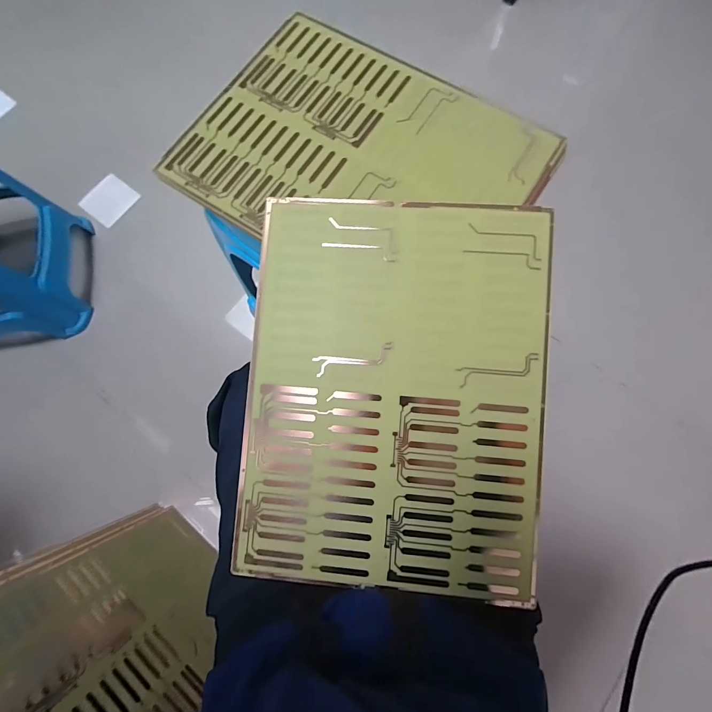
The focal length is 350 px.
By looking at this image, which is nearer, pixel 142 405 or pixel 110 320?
pixel 110 320

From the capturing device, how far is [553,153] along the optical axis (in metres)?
0.44

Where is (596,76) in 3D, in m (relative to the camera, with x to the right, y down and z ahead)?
(0.962, -1.116, 1.393)

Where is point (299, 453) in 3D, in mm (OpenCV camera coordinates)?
(-64, 110, 391)

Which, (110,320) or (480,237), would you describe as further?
(110,320)

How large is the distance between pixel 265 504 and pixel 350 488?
0.10 meters

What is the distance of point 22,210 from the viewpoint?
1.09 meters

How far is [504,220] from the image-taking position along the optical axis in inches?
15.39

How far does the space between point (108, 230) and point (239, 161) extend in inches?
34.03

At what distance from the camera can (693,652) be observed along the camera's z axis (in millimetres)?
718

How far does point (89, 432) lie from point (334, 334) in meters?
1.33

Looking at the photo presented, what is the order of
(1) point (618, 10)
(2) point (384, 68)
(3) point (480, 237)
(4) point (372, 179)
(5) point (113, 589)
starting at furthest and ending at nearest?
(1) point (618, 10) → (5) point (113, 589) → (2) point (384, 68) → (4) point (372, 179) → (3) point (480, 237)

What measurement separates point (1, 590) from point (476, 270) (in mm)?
735

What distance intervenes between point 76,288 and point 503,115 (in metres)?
1.02

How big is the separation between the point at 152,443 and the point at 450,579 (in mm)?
1547

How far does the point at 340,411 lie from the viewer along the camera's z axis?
398mm

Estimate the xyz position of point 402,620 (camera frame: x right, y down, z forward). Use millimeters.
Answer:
(46, 264, 348)

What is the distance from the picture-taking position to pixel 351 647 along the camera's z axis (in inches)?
12.48

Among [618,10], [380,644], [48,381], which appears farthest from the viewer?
[618,10]

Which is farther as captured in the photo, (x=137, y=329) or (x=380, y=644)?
(x=137, y=329)

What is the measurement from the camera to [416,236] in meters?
0.40

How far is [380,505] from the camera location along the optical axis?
0.39 metres

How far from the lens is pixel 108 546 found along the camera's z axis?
2.011ft
